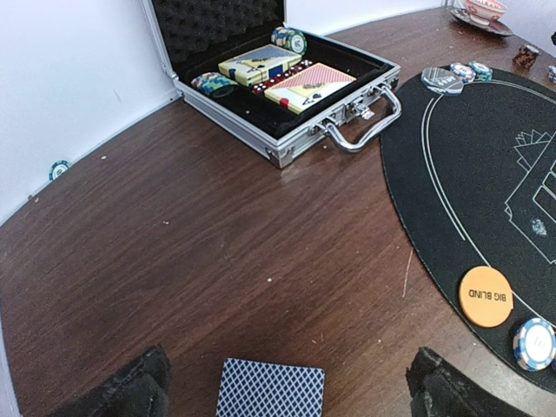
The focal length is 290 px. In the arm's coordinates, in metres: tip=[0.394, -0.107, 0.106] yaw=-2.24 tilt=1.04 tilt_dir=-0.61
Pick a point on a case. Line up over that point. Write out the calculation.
Case: pixel (197, 34)
Spot straight below the gripper: (301, 380)
Offset right in the image ≈ -0.119 m
Offset up in the image ≈ 0.370 m
Image right, in the arm's axes = (cos(yaw), sin(yaw)) = (cos(-2.24), sin(-2.24)) = (-0.620, -0.784)
Image up, in the arm's axes = (-sin(yaw), cos(yaw)) = (0.784, -0.620)
Move = offset right × image right + offset up × image up = -0.119 × (-0.620, -0.784) + 0.370 × (0.784, -0.620) = (0.364, -0.136) m
Target = tip + move = (0.394, -0.107) + (0.364, -0.136) = (0.758, -0.243) m
Length of the move = √(0.364² + (-0.136)²) = 0.389 m
Lined up before moving (within 0.02 m)? 0.389 ≥ 0.02, so no
